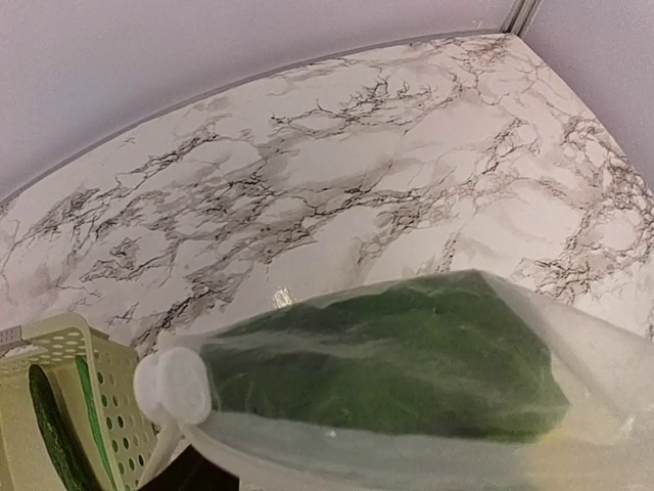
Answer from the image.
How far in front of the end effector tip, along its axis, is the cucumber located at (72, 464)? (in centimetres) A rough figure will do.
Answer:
3 cm
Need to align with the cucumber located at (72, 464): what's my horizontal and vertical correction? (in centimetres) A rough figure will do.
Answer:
left 21 cm, then down 14 cm
